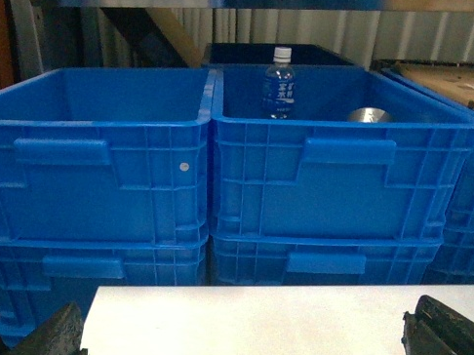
L/R of the blue box at pixel (73,153) w.r.t. gripper: left
the blue box at pixel (73,153) ahead of fingertips along the tool axis: 0.327 meters
